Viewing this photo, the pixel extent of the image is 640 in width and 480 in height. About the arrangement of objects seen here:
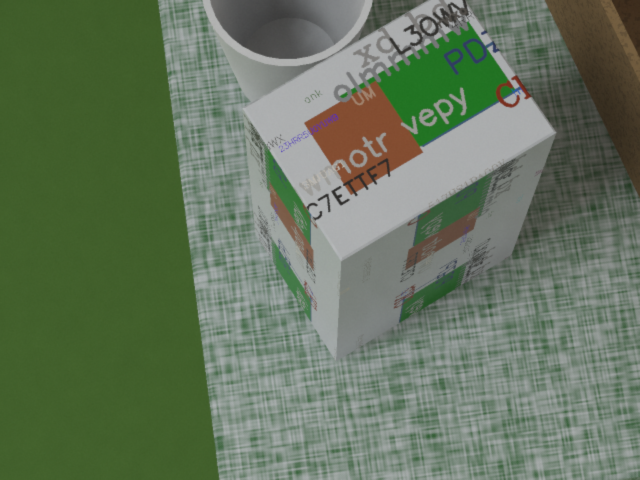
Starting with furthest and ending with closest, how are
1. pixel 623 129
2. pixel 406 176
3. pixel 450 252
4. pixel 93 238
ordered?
pixel 93 238
pixel 623 129
pixel 450 252
pixel 406 176

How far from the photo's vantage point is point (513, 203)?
2.465ft

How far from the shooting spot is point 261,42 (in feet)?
2.85

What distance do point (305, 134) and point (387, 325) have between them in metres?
0.16

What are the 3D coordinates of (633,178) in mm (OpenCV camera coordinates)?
(138, -27, 850)

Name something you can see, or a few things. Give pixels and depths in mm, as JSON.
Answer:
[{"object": "box", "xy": [394, 171], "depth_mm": 682}]

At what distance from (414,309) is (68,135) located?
3.471 ft

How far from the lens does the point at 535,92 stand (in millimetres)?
866

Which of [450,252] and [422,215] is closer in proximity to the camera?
[422,215]

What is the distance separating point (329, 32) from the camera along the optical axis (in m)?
0.86

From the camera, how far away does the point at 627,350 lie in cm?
83.3

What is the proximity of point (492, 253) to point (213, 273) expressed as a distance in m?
0.12

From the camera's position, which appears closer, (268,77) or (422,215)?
(422,215)

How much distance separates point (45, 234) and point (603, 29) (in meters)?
1.08

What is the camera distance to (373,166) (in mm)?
682

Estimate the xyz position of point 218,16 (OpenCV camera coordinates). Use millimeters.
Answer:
(-42, -93, 801)

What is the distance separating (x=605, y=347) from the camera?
2.735 ft

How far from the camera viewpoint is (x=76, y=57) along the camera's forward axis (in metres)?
1.86
